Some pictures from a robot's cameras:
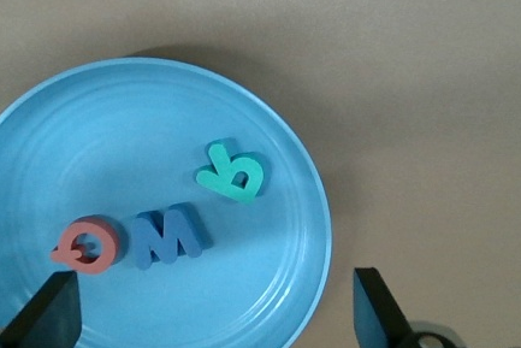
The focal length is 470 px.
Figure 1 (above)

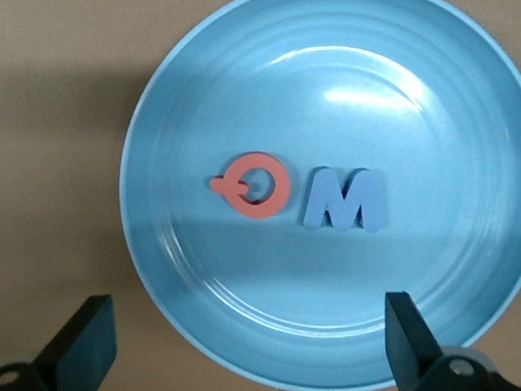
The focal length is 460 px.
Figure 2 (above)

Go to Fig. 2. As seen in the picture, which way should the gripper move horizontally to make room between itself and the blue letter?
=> left
